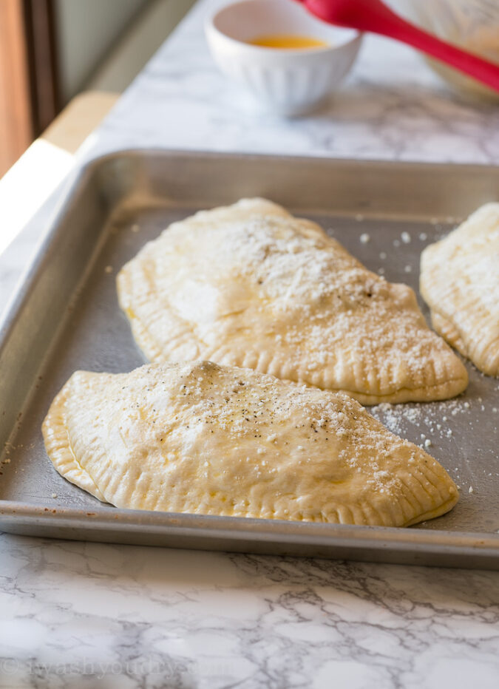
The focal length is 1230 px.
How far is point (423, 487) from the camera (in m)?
0.56
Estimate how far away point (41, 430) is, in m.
0.60
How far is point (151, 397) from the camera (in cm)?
58.3
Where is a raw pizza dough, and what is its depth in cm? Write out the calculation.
Pixel: (238, 447)
Edge pixels: (46, 418), (454, 486)
Span in the image = √((454 - 46)² + (486 - 418)²) = 414 px
True span ≈ 19.0 cm
Distance = focal length × true span / span in the image = 1230 × 19.0 / 414 = 56.4 cm
